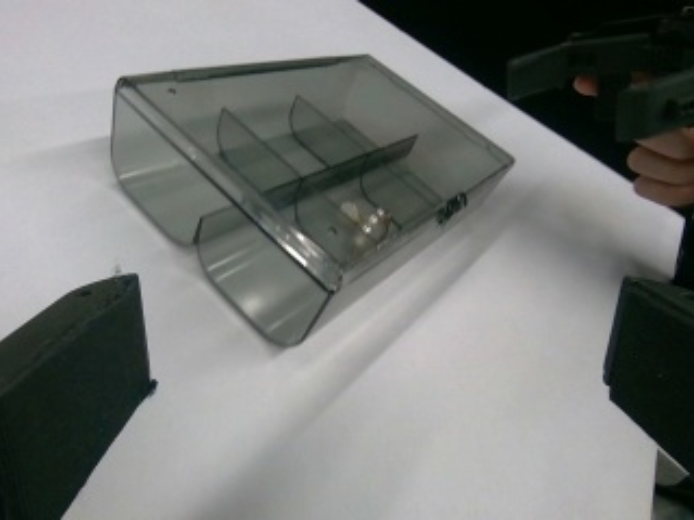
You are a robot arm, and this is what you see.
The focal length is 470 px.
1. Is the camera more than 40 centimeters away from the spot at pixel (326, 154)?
No.
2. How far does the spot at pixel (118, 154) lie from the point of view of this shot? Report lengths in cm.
20.1 centimeters.
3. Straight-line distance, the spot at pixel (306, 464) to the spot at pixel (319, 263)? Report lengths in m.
0.070 meters.
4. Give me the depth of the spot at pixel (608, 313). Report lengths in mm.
309 millimeters.
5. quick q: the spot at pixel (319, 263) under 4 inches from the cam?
No.
